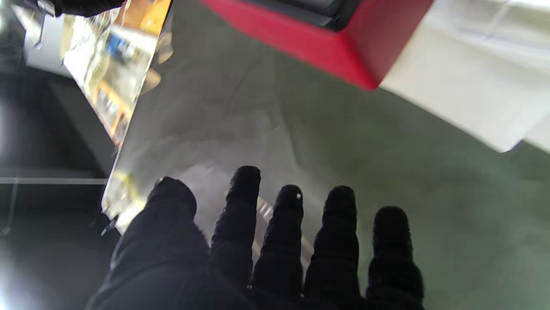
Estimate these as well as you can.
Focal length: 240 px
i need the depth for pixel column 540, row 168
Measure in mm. Around 423 millimeters
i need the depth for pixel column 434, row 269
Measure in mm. Around 503 millimeters
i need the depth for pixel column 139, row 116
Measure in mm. Around 1014 millimeters
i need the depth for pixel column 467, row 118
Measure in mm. Around 476 millimeters
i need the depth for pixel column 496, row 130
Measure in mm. Around 452 millimeters
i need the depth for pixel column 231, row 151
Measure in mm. Around 765 millimeters
